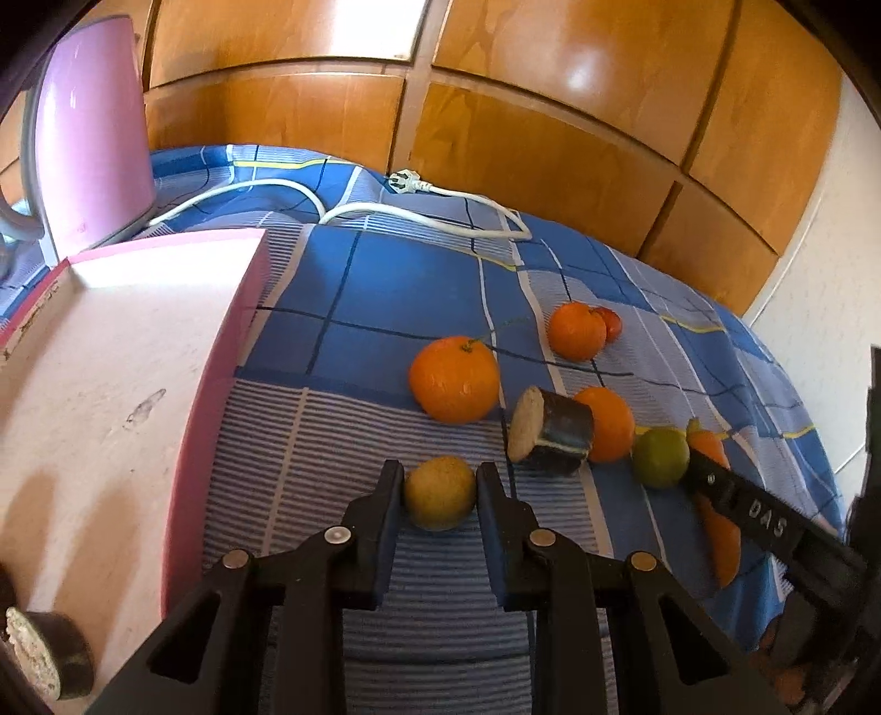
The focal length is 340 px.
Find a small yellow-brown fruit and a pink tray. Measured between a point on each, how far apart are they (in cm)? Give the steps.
Small yellow-brown fruit: pixel (440, 492), depth ~ 10.6 cm
Pink tray: pixel (216, 385), depth ~ 10.9 cm
Difference across the image ~ 9.2 cm
Depth difference = 10.9 - 10.6 = 0.3 cm
Distance = sqrt(difference across the image**2 + depth difference**2) = sqrt(9.2**2 + 0.3**2) = 9.2 cm
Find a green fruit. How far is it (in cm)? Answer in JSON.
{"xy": [660, 457], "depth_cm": 13.9}
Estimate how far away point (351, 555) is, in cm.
7.2
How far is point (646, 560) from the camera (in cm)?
6.2
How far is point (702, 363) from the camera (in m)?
0.267
